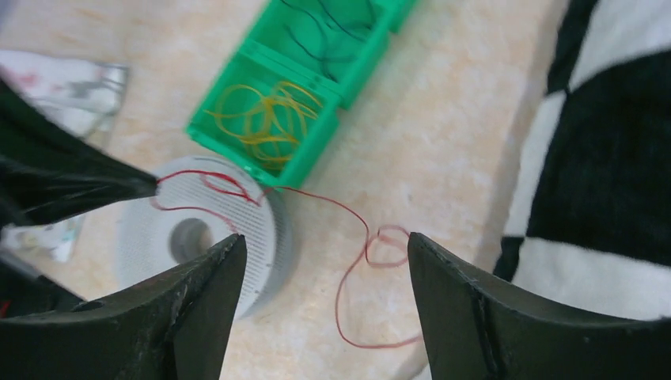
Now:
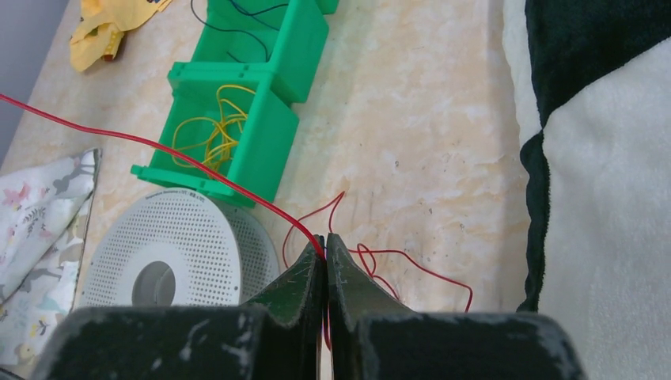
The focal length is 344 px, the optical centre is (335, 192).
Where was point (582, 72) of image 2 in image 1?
[565, 232]
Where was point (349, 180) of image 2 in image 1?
[368, 195]
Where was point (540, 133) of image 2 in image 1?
[522, 238]
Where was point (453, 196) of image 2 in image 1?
[442, 238]
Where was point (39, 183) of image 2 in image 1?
[51, 76]
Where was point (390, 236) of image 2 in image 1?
[388, 251]
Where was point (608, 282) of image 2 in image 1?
hidden
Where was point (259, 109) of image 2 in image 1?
[322, 126]
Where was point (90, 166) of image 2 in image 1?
[116, 83]
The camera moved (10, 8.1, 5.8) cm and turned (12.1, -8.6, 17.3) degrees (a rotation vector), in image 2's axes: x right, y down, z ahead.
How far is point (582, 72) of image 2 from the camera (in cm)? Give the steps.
Match in image 1: (565, 232)
Lens distortion: small
With the camera's turn undone = (565, 232) rotated by (-12.1, 8.6, -17.3) degrees = (670, 226)
Parallax in y = 226 − 72 = 154 px
Pixels from centre = 226 − 192 = 34 px
Depth = (focal length × move down − pixels from centre × move ahead) / parallax = (344 × 8.1 − 34 × 5.8) / 154 = (2786.4 − 197.2) / 154 = 2589.2 / 154 = 16.8 cm
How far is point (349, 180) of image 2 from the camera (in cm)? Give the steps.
Match in image 1: (368, 195)
Lens distortion: small
With the camera's turn undone = (368, 195) rotated by (-12.1, 8.6, -17.3) degrees = (433, 250)
Parallax in x = 433 − 349 = 84 px
Pixels from centre = 433 − 335 = 98 px
Depth = (focal length × move right − pixels from centre × move ahead) / parallax = (344 × 10 − 98 × 5.8) / 84 = (3440 − 568.4) / 84 = 2871.6 / 84 = 34.2 cm
